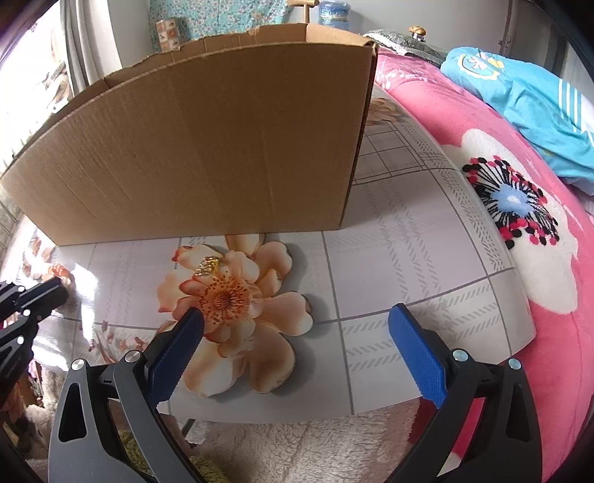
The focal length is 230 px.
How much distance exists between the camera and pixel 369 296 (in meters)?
0.123

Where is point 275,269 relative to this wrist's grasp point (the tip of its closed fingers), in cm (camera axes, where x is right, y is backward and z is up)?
(-1.3, -0.8, 2.2)

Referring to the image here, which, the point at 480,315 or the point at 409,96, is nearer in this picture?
the point at 480,315

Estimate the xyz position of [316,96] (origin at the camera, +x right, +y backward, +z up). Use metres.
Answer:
(0.008, -0.070, 0.055)

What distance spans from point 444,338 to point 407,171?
13.0 cm

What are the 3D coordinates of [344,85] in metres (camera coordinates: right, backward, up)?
(0.018, -0.066, 0.058)

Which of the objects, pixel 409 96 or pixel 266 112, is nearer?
pixel 266 112

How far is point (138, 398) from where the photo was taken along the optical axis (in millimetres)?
43

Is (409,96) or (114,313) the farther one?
(409,96)

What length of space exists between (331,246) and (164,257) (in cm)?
11.6

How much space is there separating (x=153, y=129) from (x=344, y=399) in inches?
6.07

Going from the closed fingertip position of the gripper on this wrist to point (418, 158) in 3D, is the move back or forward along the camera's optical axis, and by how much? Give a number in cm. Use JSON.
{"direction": "forward", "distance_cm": 3.9}

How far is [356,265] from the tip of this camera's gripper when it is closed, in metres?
0.044

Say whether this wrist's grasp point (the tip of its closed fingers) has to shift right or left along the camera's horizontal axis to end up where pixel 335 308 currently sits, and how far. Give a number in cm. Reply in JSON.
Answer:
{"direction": "right", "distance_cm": 2.2}

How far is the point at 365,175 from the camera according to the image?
17.1cm

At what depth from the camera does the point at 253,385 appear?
0.101 metres

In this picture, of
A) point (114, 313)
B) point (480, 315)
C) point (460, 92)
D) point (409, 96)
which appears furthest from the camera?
point (460, 92)

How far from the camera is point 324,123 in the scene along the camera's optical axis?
0.081 metres

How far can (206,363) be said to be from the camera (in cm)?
10.6

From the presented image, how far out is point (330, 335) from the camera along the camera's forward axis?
11.5 centimetres

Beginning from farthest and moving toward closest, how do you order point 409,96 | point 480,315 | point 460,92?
point 460,92
point 409,96
point 480,315

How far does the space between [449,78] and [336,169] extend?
2.041 feet

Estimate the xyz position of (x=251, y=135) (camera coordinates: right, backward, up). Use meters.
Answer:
(-0.018, -0.085, 0.045)

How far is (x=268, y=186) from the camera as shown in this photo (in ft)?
0.367

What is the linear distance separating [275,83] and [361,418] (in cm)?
18.3

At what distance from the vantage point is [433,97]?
0.771ft

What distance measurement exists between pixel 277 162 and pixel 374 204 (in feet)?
0.281
